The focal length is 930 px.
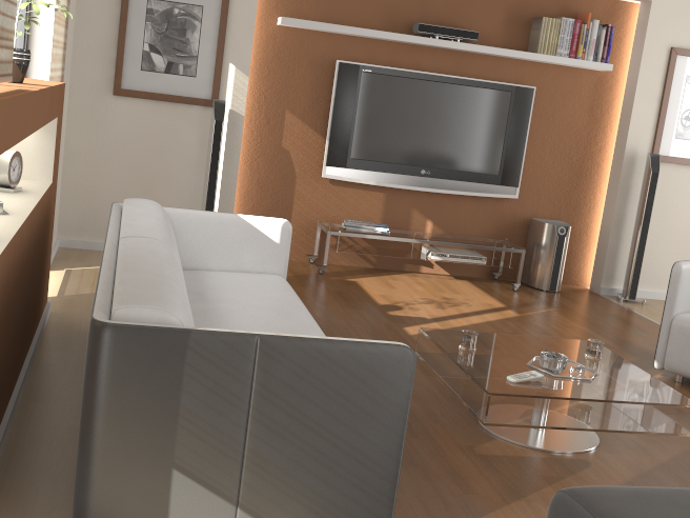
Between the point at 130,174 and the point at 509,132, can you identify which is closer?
the point at 130,174

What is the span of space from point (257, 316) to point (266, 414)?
1289mm

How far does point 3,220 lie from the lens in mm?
3299

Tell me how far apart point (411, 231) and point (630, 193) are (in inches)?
70.0

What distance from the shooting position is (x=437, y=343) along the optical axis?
4132 mm

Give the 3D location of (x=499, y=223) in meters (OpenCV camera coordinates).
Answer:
(1.24, -0.28, 7.52)

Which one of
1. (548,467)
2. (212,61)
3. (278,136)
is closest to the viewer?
(548,467)

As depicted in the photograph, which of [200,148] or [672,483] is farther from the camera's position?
[200,148]

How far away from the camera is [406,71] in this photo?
702 cm

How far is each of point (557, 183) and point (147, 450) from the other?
5.62 meters

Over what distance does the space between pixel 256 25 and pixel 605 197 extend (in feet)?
10.3

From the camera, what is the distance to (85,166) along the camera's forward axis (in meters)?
6.50

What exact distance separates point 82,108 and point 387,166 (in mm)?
2291

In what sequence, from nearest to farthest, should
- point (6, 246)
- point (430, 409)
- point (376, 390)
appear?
point (376, 390)
point (6, 246)
point (430, 409)

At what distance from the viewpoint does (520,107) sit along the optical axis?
7.27m

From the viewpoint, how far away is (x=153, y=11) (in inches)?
251

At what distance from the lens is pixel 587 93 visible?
7.46 m

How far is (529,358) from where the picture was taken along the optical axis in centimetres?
410

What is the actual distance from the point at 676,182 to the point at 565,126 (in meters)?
0.99

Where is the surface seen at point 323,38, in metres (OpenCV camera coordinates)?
(-0.16, -1.64, 6.92)

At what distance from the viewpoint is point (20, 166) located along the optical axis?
4.03 metres

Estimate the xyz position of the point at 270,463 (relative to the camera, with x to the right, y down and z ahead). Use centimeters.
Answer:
(-21, 57, 262)

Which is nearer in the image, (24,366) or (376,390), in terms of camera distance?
(376,390)
